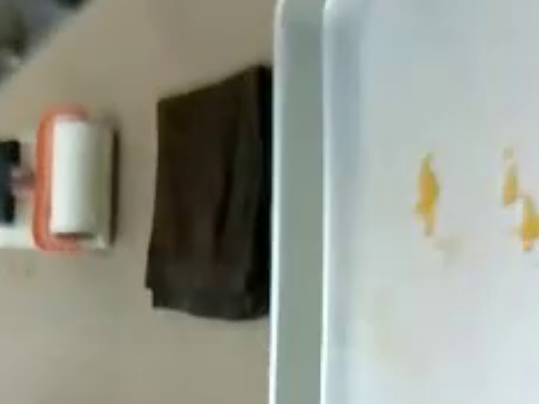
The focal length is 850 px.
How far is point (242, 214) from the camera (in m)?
0.559
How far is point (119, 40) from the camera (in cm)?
79.5
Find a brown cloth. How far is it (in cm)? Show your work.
Location: (214, 152)
Edge pixels: (207, 316), (212, 84)
Span in pixels = sqrt((212 - 207)^2 + (316 - 84)^2) = 232 px
True span ≈ 16.7 cm
Distance from the camera = focal length * true span / span in pixels = 850 * 16.7 / 232 = 61.2 cm
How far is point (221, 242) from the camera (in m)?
0.580
